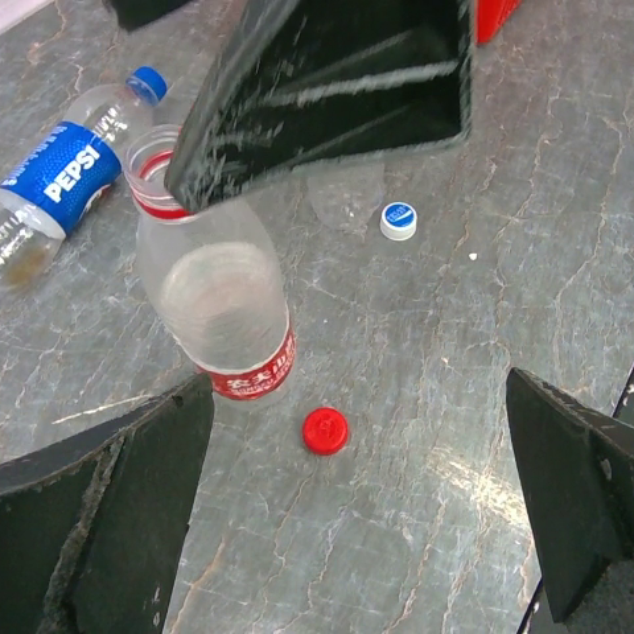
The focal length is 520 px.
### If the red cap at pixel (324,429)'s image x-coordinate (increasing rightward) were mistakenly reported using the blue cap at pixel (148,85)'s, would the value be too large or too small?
too small

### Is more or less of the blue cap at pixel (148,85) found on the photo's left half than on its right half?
more

